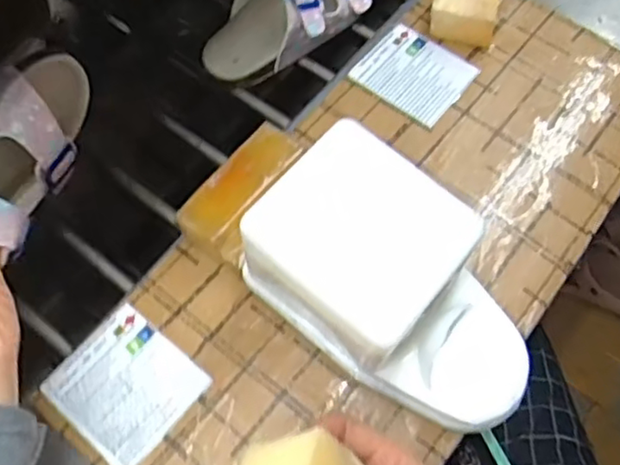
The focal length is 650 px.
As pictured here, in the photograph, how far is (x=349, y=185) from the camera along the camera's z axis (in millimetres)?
369

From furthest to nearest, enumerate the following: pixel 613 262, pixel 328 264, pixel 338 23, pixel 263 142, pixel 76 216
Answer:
pixel 613 262 > pixel 76 216 > pixel 338 23 > pixel 263 142 > pixel 328 264

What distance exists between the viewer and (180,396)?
17.03 inches

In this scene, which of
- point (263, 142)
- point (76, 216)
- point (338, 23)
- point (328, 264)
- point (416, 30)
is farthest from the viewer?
point (76, 216)

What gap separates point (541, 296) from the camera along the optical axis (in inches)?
17.41

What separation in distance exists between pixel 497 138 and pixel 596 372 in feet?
2.915

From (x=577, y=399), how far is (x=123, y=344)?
1.024 meters

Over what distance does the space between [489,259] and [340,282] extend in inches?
6.31

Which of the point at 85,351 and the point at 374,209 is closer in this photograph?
the point at 374,209

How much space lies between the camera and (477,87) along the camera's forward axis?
515 millimetres

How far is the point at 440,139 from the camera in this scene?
501 millimetres

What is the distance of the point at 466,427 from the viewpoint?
392 mm

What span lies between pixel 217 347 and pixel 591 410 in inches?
37.23

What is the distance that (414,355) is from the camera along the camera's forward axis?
15.78 inches

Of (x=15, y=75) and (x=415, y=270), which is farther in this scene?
(x=15, y=75)

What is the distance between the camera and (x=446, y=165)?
0.491 metres

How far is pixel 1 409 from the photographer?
0.353m

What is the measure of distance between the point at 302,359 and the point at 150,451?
10.9 cm

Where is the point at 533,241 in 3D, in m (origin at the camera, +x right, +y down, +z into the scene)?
(0.162, 0.007, 0.459)

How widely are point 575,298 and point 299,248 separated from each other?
99.7 cm

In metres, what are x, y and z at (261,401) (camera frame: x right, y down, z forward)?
(-0.031, 0.108, 0.428)

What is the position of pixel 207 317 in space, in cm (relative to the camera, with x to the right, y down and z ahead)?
(-6.9, 5.7, 45.2)

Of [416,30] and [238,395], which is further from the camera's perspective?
[416,30]
